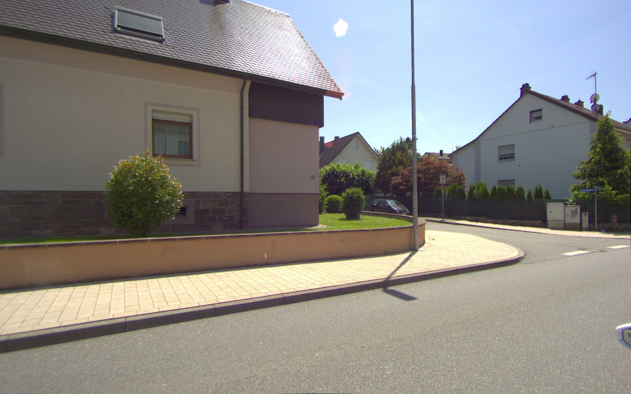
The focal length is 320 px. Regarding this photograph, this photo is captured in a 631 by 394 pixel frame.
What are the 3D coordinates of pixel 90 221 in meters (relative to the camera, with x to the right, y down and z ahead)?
(-5.77, 0.55, 8.20)

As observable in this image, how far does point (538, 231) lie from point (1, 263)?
762 inches

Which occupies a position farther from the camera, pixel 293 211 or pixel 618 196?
pixel 618 196

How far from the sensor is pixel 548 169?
84.9 ft

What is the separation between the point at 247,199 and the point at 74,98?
17.1 feet

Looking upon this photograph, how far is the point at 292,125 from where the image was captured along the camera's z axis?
11.5 metres

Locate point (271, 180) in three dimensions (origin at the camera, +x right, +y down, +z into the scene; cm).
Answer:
(-158, -62, 1115)

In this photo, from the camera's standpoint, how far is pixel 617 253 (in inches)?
373

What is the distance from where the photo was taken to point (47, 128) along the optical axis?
780 centimetres

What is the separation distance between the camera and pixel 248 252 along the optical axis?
6.60m

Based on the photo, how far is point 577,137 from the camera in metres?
24.2

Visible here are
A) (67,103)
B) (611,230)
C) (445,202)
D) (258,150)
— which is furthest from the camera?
(445,202)

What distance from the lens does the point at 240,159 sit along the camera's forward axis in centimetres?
1009

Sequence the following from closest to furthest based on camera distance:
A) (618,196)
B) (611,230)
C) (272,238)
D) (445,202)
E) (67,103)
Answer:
(272,238) < (67,103) < (611,230) < (618,196) < (445,202)

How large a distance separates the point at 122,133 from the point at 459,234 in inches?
476

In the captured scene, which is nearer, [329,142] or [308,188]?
[308,188]

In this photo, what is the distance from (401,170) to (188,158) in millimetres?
22410

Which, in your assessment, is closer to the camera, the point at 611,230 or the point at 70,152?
the point at 70,152

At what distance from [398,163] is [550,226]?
14449 mm

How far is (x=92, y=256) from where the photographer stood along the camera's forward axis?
520 centimetres

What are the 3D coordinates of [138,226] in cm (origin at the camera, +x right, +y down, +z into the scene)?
(-380, 55, 684)

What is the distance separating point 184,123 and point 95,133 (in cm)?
234

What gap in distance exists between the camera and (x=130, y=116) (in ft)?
28.5
